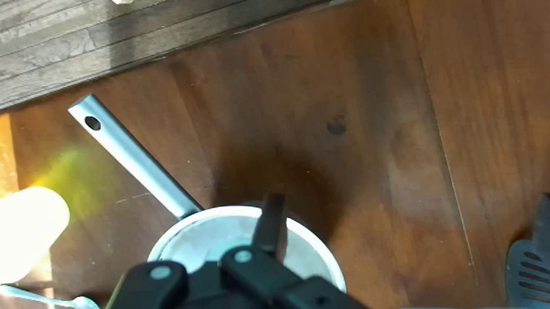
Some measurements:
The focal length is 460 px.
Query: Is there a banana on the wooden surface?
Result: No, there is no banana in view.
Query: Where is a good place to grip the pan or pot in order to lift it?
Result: By its long handle
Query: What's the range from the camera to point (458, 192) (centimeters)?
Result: about 47.2 cm
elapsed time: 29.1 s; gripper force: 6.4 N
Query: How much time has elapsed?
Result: 29.1 s
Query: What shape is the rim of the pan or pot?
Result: The rim is round.
